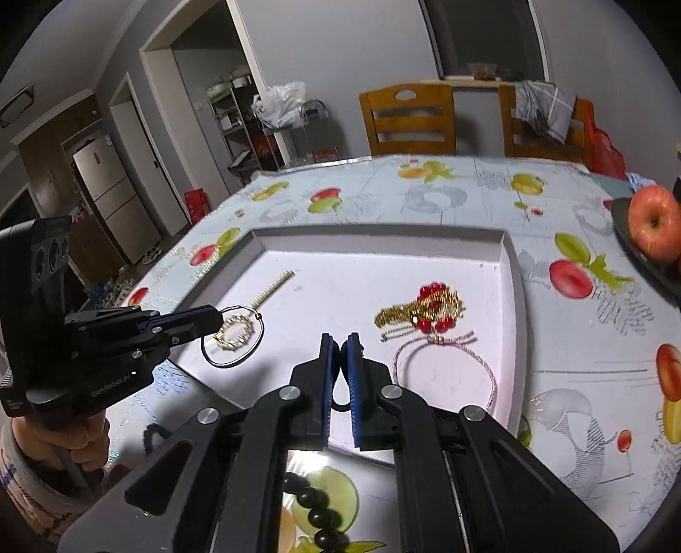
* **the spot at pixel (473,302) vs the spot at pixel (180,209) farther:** spot at pixel (180,209)
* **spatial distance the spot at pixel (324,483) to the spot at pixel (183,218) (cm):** 371.5
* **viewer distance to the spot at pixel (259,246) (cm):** 33.3
